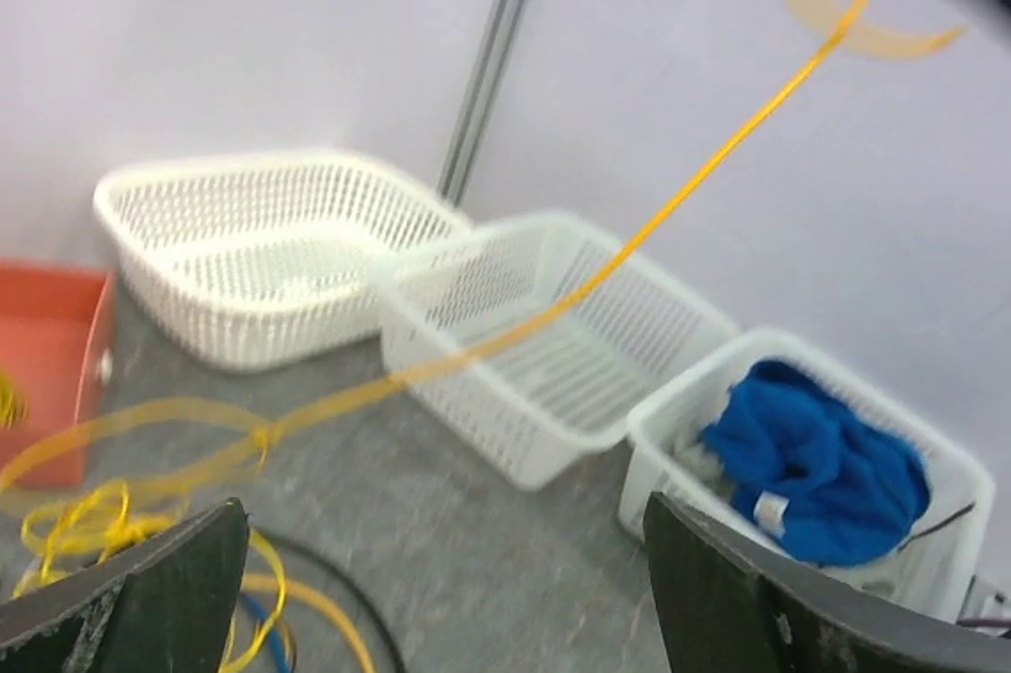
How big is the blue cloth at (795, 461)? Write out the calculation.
Actual size: about 16.8 cm
Edge pixels: (724, 412), (904, 537)
Size in pixels = sqrt((904 - 724)^2 + (537 - 412)^2) = 219 px
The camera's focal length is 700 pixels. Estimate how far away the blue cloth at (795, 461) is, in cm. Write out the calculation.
Distance = focal length * actual size / size in pixels = 700 * 16.8 / 219 = 53.7 cm
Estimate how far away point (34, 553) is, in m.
0.432
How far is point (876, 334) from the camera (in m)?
0.703
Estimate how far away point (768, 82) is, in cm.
68.9
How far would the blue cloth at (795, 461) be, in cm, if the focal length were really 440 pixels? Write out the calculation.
Distance = focal length * actual size / size in pixels = 440 * 16.8 / 219 = 33.8 cm
